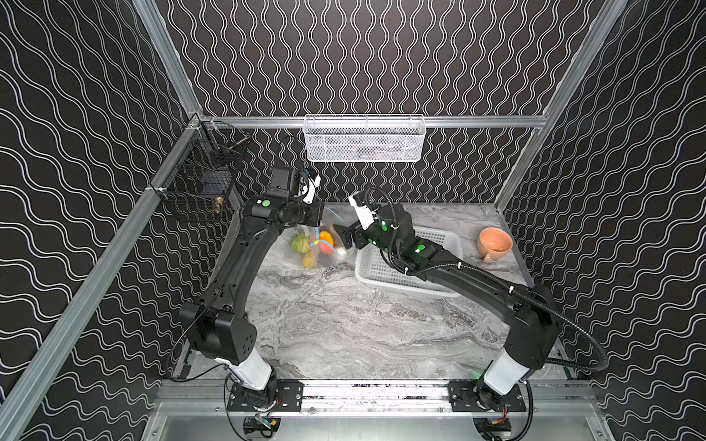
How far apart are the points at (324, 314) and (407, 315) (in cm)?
27.6
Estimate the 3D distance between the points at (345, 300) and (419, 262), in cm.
44.4
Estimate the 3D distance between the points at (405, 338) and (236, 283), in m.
0.59
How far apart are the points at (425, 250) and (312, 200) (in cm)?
30.6
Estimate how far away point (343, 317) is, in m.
0.91
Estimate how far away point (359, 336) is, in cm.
86.9
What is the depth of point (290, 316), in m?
0.91
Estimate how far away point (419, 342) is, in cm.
86.0
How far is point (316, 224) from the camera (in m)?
0.70
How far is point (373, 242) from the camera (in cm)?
67.8
